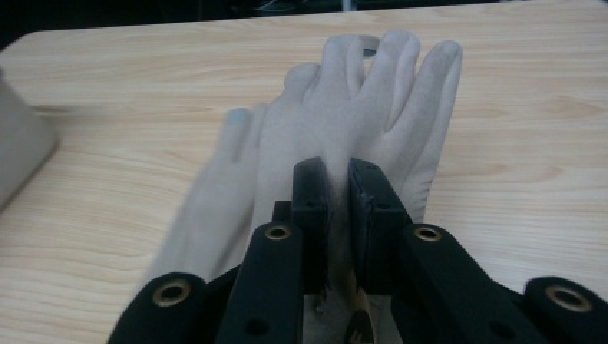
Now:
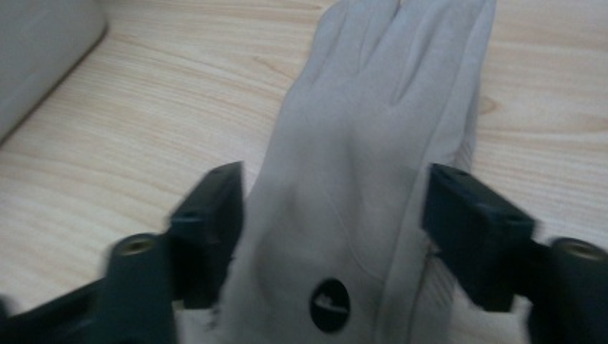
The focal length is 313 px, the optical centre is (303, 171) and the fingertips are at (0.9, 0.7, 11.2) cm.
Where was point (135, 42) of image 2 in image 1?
[80, 150]
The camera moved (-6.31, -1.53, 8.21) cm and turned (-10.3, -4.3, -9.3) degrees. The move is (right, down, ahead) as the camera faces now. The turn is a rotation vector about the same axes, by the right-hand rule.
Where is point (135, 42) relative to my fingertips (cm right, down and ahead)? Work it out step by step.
Same point in image 1: (80, 150)
Lens distortion: small
Without the rotation = (80, 150) rotated by (10.3, 4.3, 9.3) degrees = (117, 61)
Disparity in y = 61 - 42 = 19 px
Pixels from centre = 61 - 171 = -110 px
Depth = (focal length · move down - pixels from centre · move ahead) / disparity = (313 · (-1.53) - (-110) · 8.21) / 19 = (-478.89 - (-903.1)) / 19 = 424.21 / 19 = 22.3 cm
Right of the camera ≈ -12.1 cm
Down from the camera ≈ -9.3 cm
Offset = (right, down, depth) - fingertips = (-12.1, -9.3, 22.3) - (0.9, 0.7, 11.2) = (-13.0, -10.0, 11.1) cm
Would closing now pinch that exact spot? no
